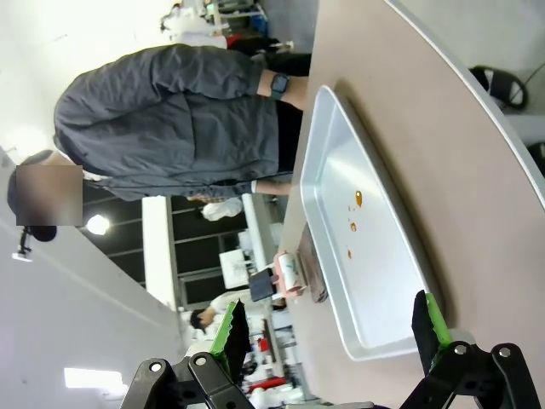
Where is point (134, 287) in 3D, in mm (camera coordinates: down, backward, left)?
(1069, -4139, 1930)

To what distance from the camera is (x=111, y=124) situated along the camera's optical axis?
2.079 ft

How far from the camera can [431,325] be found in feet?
0.307

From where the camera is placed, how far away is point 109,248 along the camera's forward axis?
5862 millimetres

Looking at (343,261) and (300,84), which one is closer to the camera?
(343,261)

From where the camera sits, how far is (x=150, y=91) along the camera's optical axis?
1.989 ft

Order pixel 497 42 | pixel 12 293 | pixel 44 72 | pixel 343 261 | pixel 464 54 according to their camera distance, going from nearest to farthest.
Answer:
pixel 343 261 → pixel 497 42 → pixel 464 54 → pixel 12 293 → pixel 44 72

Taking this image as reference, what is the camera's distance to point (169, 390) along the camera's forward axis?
0.080m

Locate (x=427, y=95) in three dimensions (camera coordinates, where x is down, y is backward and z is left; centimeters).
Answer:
(-9.8, -22.2, -13.2)

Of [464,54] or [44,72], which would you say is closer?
[464,54]

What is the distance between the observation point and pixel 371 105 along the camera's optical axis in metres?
0.323

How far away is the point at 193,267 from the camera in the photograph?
6513mm

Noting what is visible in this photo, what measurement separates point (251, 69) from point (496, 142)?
0.549m

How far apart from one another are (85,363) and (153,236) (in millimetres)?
4175

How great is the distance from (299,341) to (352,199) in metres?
0.878

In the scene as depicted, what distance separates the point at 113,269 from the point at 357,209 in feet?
12.522

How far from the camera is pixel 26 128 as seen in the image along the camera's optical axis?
3.074 metres

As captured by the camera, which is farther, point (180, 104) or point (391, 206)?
point (180, 104)

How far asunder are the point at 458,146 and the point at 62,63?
4.631 m

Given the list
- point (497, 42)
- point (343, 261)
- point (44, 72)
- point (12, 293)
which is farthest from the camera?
point (44, 72)

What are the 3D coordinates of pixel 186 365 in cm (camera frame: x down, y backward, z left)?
(4.7, -8.6, 2.5)

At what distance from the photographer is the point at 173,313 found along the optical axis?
579.4 cm

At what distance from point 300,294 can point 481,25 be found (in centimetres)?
97.9
